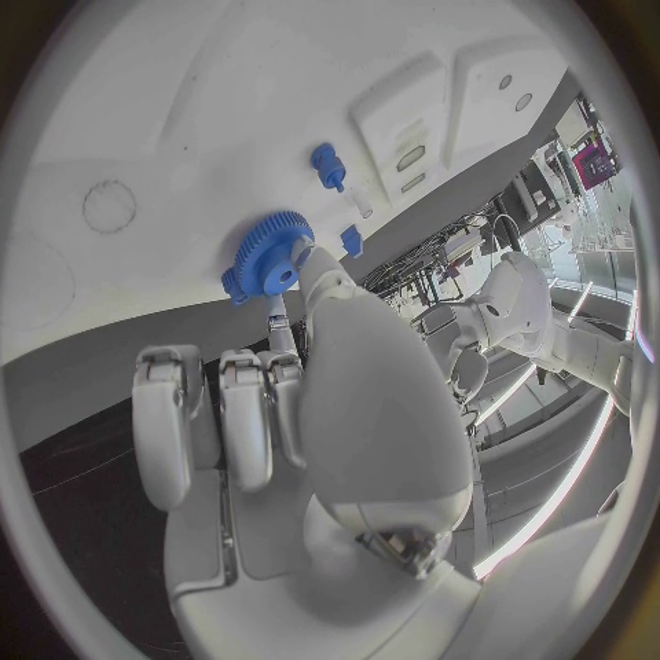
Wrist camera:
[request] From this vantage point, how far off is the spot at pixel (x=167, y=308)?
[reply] 4.6 inches
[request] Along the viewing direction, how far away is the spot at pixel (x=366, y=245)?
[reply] 10.7 inches
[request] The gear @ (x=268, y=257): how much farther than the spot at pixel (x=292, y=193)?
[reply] 0.8 inches
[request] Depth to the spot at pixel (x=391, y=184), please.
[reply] 4.9 inches
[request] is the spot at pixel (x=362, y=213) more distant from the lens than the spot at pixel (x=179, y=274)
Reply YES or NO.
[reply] YES
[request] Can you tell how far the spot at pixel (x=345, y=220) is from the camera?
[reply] 6.4 inches
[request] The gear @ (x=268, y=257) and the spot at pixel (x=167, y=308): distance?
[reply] 3.6 inches
